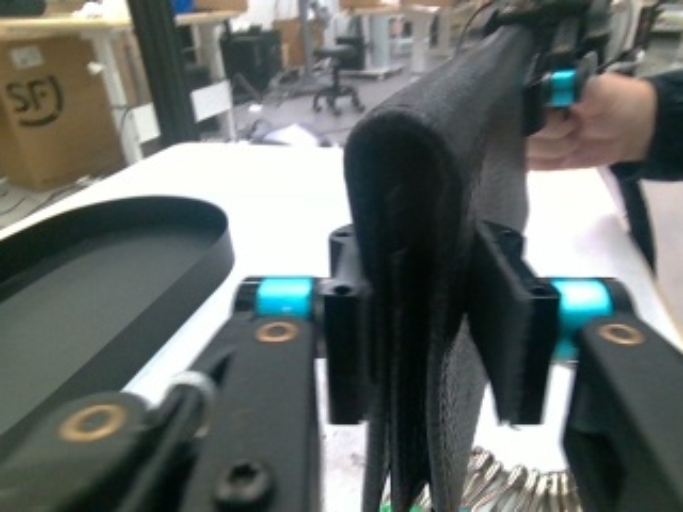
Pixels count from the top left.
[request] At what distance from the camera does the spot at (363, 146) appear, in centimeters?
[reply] 7.5 centimeters
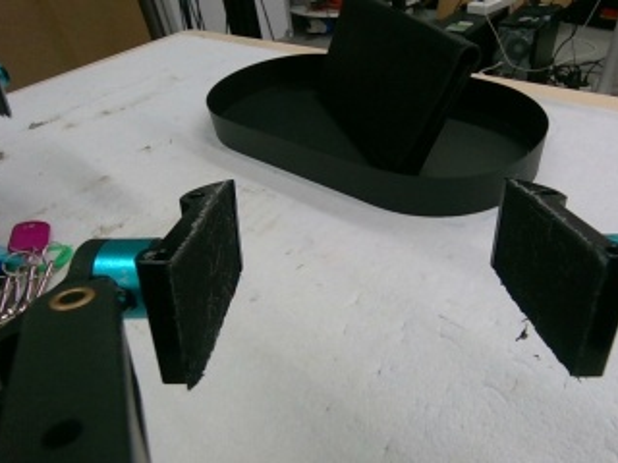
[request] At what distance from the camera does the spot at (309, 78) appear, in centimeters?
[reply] 44.5 centimeters
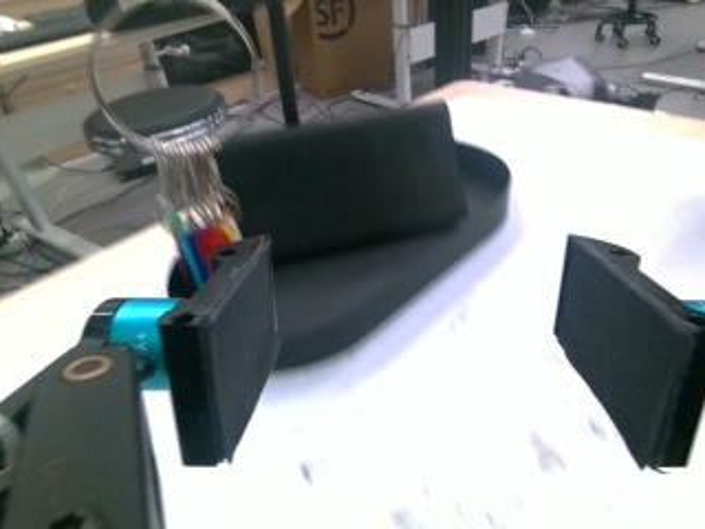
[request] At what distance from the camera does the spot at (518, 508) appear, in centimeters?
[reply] 20.7 centimeters
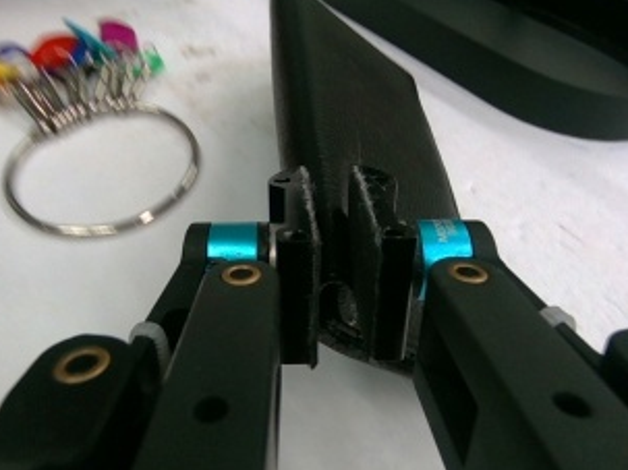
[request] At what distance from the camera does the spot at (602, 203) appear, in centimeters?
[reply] 23.2 centimeters
